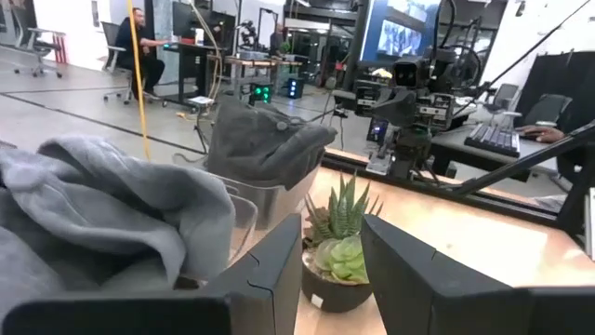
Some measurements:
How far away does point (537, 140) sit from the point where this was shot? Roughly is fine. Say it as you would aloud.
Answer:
four feet
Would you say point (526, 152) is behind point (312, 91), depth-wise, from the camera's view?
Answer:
no
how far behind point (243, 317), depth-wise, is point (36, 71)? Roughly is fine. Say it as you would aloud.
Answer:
sixteen feet
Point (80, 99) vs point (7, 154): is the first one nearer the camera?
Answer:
no
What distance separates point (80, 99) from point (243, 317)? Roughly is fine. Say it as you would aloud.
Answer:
eighteen feet
